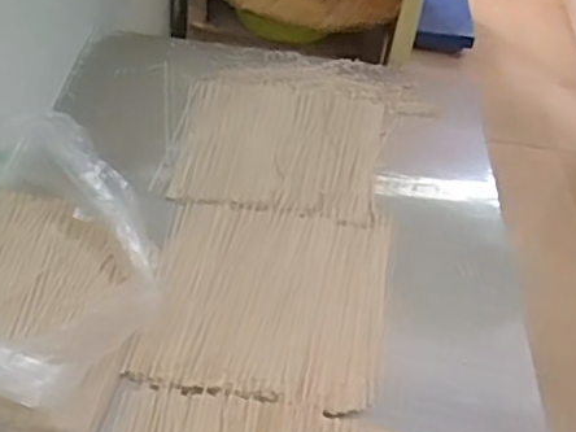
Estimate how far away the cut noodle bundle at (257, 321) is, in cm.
78.5
